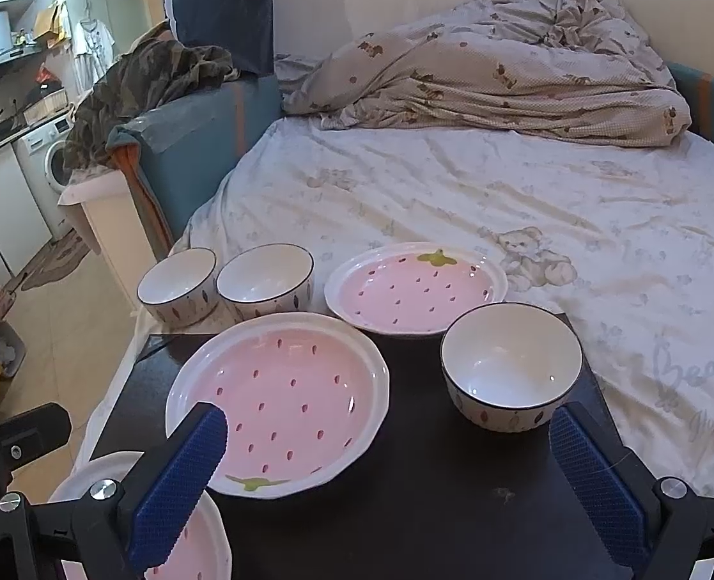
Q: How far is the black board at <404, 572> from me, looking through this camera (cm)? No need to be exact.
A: 21 cm, roughly.
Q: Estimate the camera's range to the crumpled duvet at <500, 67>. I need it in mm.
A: Roughly 897 mm.
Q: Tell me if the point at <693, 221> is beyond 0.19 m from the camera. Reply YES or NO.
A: YES
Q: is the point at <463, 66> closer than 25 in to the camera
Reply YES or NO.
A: NO
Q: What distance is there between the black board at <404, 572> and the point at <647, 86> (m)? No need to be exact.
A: I get 1.17 m.
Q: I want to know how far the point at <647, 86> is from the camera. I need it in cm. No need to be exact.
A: It's about 74 cm away.
